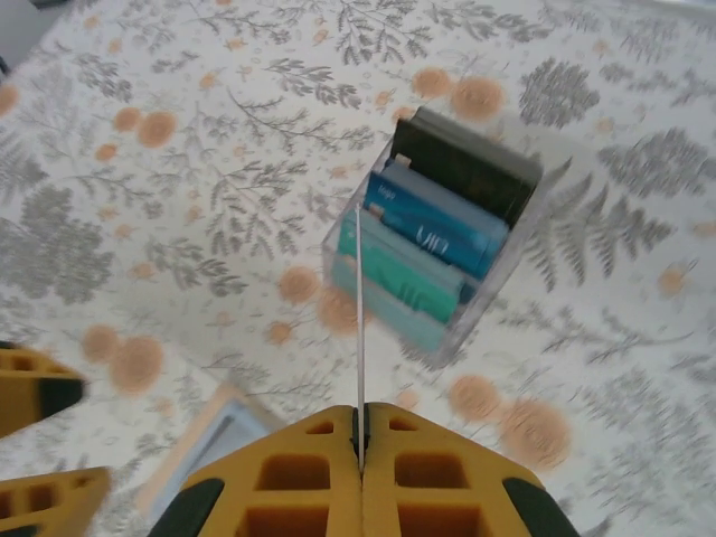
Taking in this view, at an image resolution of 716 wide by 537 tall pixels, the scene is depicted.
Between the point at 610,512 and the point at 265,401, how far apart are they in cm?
22.2

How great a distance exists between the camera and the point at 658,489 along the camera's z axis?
24.5 centimetres

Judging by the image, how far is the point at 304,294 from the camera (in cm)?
33.0

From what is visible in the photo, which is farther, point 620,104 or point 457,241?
point 620,104

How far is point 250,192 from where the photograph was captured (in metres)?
0.370

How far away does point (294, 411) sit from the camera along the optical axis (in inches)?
11.98

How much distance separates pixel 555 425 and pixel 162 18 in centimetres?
53.0

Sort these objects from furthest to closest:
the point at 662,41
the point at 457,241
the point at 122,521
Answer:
1. the point at 662,41
2. the point at 122,521
3. the point at 457,241

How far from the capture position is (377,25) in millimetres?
397

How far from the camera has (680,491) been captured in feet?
0.797

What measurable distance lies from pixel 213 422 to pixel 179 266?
129mm

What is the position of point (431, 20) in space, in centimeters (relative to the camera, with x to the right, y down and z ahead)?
(6.4, -21.8, 38.6)

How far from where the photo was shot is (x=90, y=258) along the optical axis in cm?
38.6

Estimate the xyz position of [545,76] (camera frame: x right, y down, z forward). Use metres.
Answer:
(0.146, -0.150, 0.343)

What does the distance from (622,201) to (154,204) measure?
373mm

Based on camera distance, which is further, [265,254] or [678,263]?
[265,254]

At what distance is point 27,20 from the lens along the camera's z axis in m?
0.555

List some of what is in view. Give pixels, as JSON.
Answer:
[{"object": "thin credit card", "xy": [359, 313]}]
